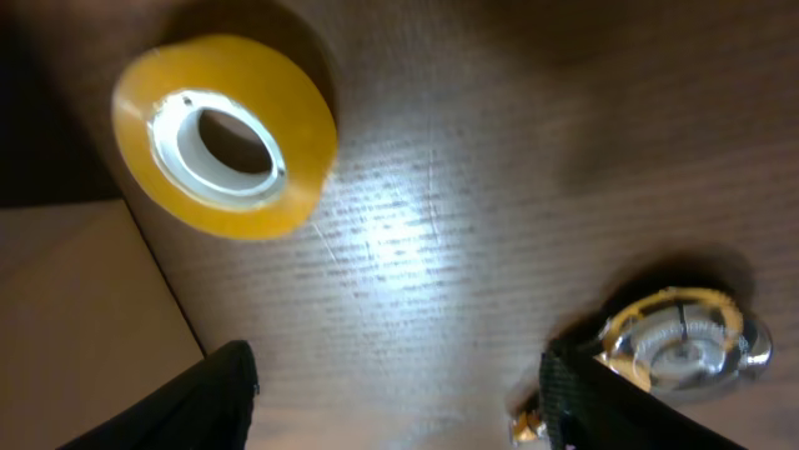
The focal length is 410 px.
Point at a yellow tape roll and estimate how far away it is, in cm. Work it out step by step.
Location: (286, 174)
Edge pixels: (112, 92), (327, 173)
Span in the image = sqrt((327 - 112)**2 + (173 - 92)**2) = 230 px
Actual span ~ 5.7 cm
Depth = focal length * actual span / span in the image = 410 * 5.7 / 230 = 10.2 cm
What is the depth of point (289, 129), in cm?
10.4
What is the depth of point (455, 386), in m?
0.172
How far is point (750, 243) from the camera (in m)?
0.122
